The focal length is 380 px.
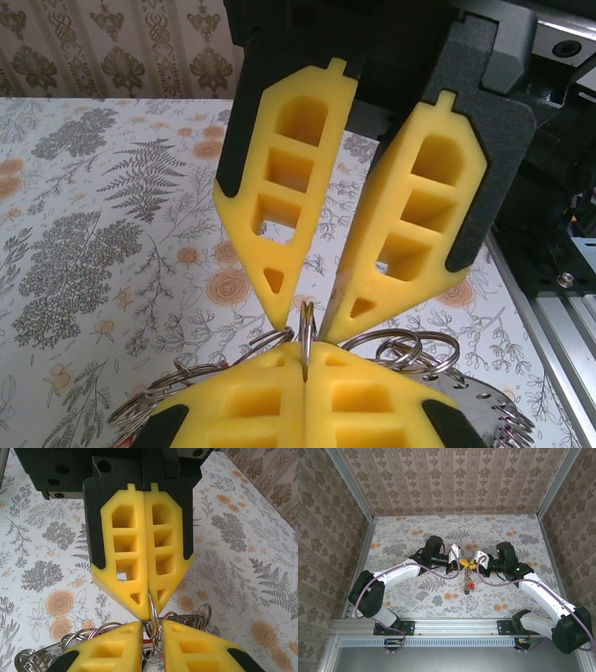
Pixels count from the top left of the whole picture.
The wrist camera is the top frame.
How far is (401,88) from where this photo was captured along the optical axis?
112mm

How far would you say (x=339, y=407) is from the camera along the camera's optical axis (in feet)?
0.238

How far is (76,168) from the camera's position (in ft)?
1.487

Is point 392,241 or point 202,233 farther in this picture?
point 202,233

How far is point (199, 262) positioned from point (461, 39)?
31.4 centimetres

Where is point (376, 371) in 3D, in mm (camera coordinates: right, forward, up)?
(15, 74, -29)

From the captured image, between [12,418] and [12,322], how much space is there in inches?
3.24

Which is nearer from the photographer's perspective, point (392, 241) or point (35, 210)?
point (392, 241)

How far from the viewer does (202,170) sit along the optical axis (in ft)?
1.494

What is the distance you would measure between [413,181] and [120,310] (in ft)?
1.004

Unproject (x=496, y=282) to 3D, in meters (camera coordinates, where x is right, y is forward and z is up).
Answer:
(0.185, 0.346, -0.055)

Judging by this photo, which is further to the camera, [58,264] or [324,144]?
[58,264]

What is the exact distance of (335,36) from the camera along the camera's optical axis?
0.085m

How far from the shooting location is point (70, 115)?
1.768 feet

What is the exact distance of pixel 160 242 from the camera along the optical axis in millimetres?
373

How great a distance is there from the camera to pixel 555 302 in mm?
334

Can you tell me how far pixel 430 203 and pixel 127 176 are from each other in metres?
0.430
